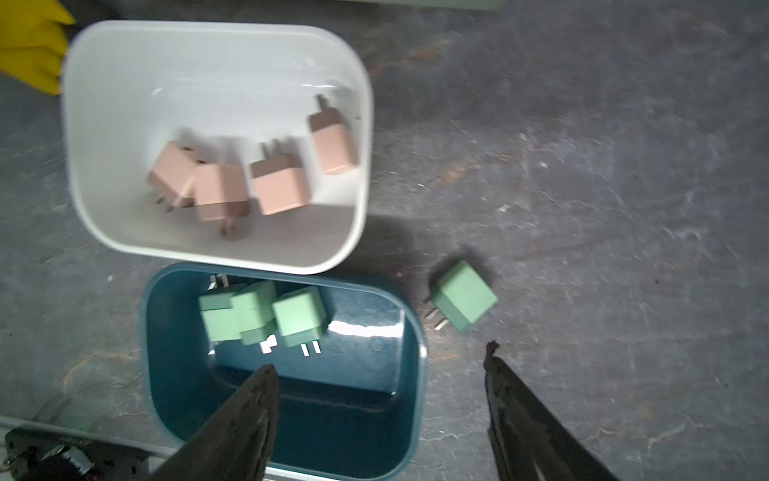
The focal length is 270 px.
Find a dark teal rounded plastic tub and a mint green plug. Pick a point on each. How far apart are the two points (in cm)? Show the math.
Dark teal rounded plastic tub: pixel (353, 389), depth ≈ 28.9 cm
Mint green plug: pixel (463, 296), depth ≈ 23.7 cm
Offset across the image ≈ 14.5 cm
Depth offset = 28.9 − 23.7 = 5.2 cm
Distance = √(offset across the image² + depth offset²) = √(14.5² + 5.2²) = 15.4 cm
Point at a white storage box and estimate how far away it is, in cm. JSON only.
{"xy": [220, 87], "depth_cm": 26.1}
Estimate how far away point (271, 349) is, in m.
0.295
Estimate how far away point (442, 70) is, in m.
0.238
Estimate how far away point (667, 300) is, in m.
0.246
